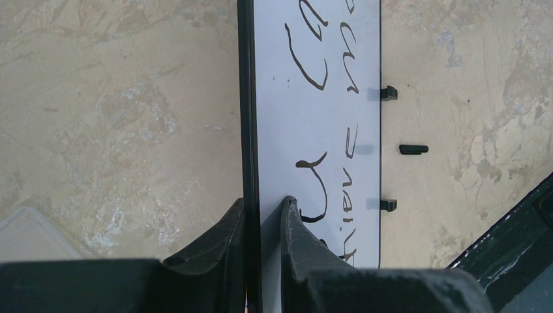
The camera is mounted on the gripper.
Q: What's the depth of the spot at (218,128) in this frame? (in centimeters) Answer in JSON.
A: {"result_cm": 35.9}
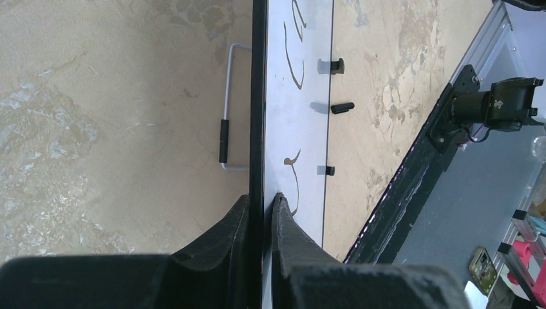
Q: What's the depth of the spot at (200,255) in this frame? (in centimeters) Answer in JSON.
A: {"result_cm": 7.3}
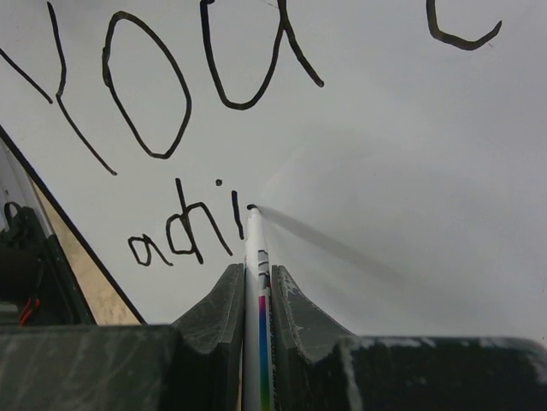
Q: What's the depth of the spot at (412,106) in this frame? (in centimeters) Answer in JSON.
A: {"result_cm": 14.9}
